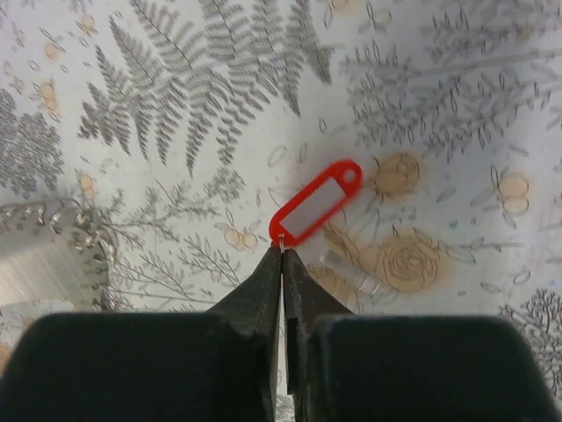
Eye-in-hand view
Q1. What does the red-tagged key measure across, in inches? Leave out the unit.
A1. 0.7

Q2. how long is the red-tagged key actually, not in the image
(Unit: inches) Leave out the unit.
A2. 2.1

